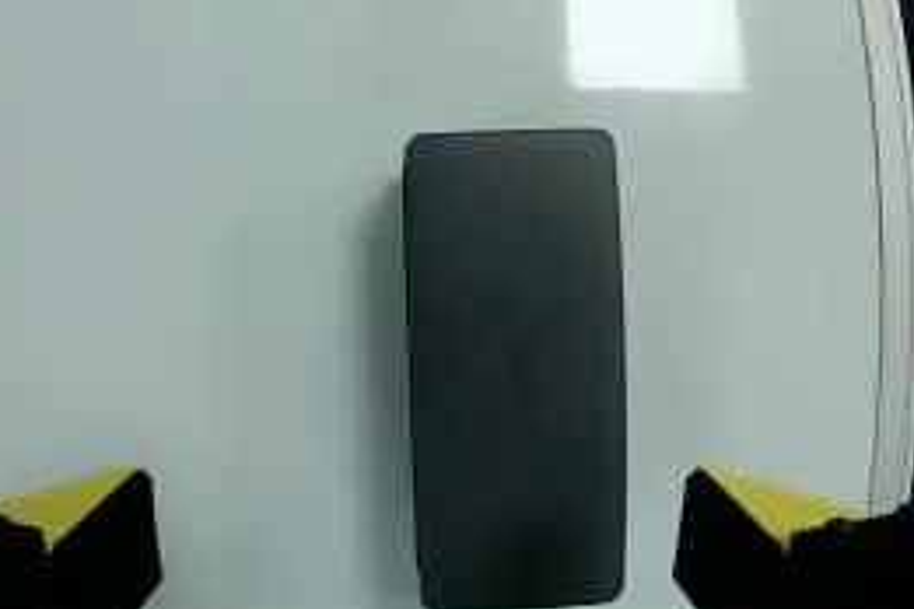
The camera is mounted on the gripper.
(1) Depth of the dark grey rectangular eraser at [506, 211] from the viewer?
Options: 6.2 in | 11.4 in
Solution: 6.2 in
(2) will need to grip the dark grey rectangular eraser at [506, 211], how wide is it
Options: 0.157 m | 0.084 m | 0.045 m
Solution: 0.045 m
